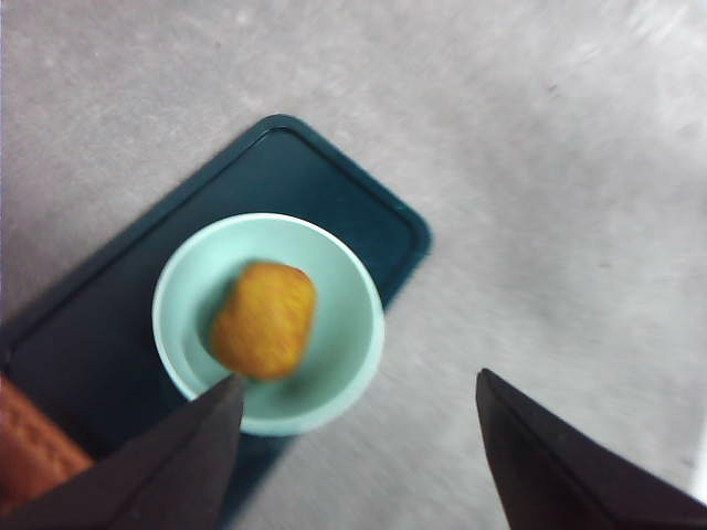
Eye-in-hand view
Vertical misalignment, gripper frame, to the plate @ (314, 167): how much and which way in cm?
About 0.6 cm up.
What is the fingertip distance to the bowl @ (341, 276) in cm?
Something like 18.8 cm.
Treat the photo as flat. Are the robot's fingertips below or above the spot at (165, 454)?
The robot's fingertips appear above the spot at (165, 454) in the photo.
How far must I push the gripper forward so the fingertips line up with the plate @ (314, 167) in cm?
28.6 cm more.
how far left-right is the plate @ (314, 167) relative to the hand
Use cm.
Roughly 3.8 cm to the left.
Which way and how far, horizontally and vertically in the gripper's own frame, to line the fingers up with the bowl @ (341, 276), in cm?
Shift 1.3 cm to the left and 4.4 cm down.
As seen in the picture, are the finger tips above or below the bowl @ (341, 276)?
The finger tips appear below the bowl @ (341, 276) in the picture.
